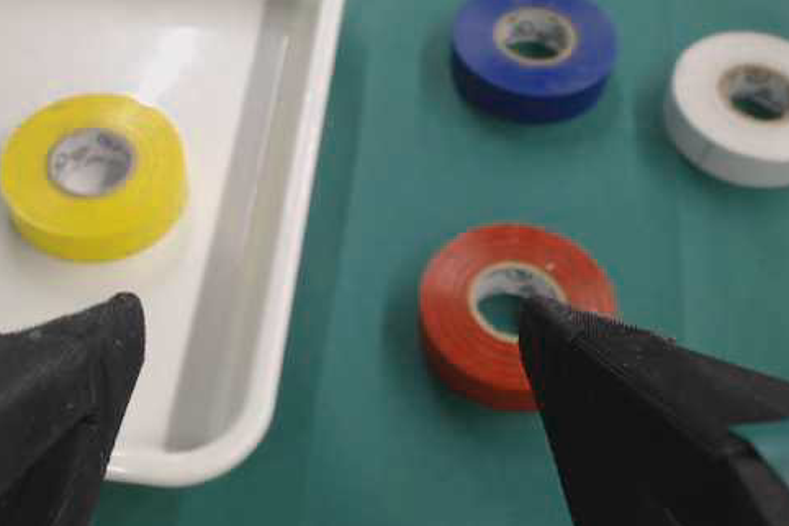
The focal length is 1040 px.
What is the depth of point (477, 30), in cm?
47.3
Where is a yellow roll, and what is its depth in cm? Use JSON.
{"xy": [94, 171], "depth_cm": 44.0}
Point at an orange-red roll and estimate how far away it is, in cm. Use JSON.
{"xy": [493, 259], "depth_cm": 40.3}
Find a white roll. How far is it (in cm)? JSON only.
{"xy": [755, 112], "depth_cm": 46.9}
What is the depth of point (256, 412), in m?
0.341
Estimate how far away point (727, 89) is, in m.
0.461
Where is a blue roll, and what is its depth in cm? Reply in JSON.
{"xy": [534, 46], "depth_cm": 48.8}
